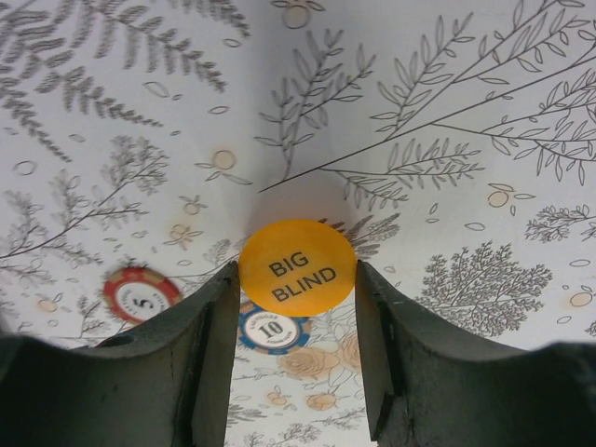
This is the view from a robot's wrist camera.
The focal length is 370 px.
> Can you tell how far the spot at pixel (237,216) is from the camera in m?
0.154 m.
> What distance is the spot at pixel (150,329) from the camera at in m?
0.082 m.
> Which sits in front relative to the camera, the spot at pixel (302,99) or the spot at pixel (276,373)?
The spot at pixel (302,99).
> How far away from the viewer does the spot at pixel (486,67) sit in m?
0.117 m.
> What's the length of the vector from the spot at pixel (142,409) to the spot at pixel (486,67) in m?
0.131 m.
> I'd like to know the distance between the spot at pixel (150,329) and the spot at pixel (302,99). Measure in m.
0.087 m.
> Of the spot at pixel (317,345) and the spot at pixel (142,409), which sits deeper in the scene?
The spot at pixel (317,345).
